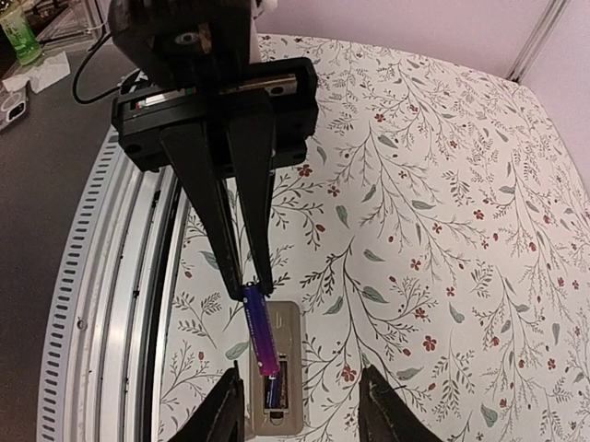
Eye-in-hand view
Distance from camera to pixel <536, 144> minus distance to pixel <492, 385>: what is it? No need to be exact. Write numbers in words.

two hundred six millimetres

How far from the camera would you say pixel <238, 49> is? No need to be exact. Write numbers in words.

ninety-one millimetres

which one closer to camera, pixel <442, 271> or pixel <118, 110>?

pixel <118, 110>

Verify: pixel <539, 114> has smaller depth from the camera than pixel <105, 409>. Answer yes or no.

no

Taking depth into account, what's the distance between pixel <539, 114> and pixel <442, 271>? No need to be exact. Write numbers in words.

five hundred twenty-two millimetres

Distance from pixel <118, 110> to pixel <536, 144>? No need to be exact. Write numbers in words.

six hundred sixty-nine millimetres

